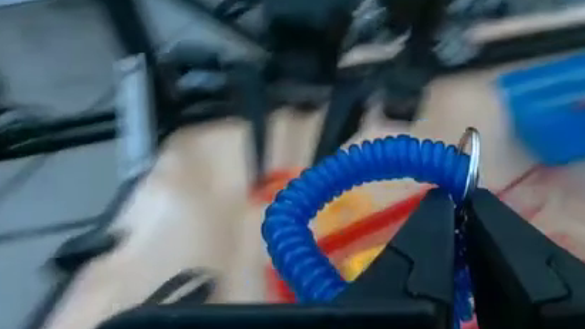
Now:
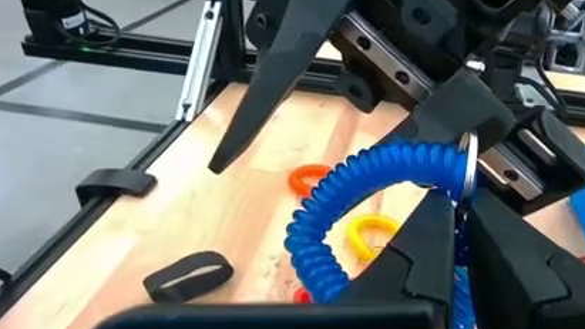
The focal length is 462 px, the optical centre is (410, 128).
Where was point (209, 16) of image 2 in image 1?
[131, 72]
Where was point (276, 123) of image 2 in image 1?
[226, 150]
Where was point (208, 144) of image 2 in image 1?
[164, 189]
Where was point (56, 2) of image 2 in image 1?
out of view
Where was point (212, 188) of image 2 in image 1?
[179, 223]
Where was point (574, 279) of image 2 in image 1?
on the gripper
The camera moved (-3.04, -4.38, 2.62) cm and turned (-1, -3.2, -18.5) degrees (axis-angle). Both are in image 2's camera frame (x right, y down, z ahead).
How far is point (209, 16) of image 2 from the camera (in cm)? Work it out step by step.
Match in image 1: (131, 72)
Lens distortion: small
With the camera's turn undone = (131, 72) rotated by (1, 3.2, 18.5) degrees = (196, -14)
Parallax in y = -14 - 16 = -30 px
Pixels from centre = -14 - 128 = -142 px
Depth = (focal length · move down - pixels from centre · move ahead) / parallax = (462 · (-4.38) - (-142) · 2.62) / (-30) = (-2023.56 - (-372.04)) / (-30) = -1651.52 / (-30) = 55.1 cm
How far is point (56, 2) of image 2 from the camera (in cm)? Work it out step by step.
Match in image 1: out of view, so can't triangulate
Estimated depth ≈ 58.6 cm
